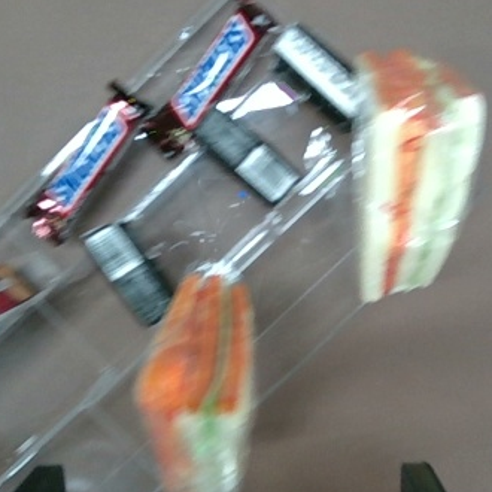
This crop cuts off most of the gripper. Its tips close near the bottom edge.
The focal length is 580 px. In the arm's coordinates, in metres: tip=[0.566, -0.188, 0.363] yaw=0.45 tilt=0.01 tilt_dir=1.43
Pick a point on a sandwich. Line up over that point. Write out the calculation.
Sandwich: at (199, 397)
Going straight down, the gripper lands at: (264, 282)
Gap right in the picture: about -0.027 m
Gap up in the picture: about -0.022 m
Picture right, in the arm's axes = (cos(yaw), sin(yaw)) = (cos(0.45), sin(0.45)) = (0.900, 0.435)
Picture up, in the arm's axes = (-sin(yaw), cos(yaw)) = (-0.435, 0.900)
Move = gap right * picture right + gap up * picture up = -0.027 * (0.900, 0.435) + (-0.022) * (-0.435, 0.900) = (-0.015, -0.032) m
Target = tip + move = (0.566, -0.188) + (-0.015, -0.032) = (0.551, -0.220) m
Length of the move = sqrt((-0.015)^2 + (-0.032)^2) = 0.035 m
Lined up to begin with (within 0.02 m)? 0.035 >= 0.02, so no
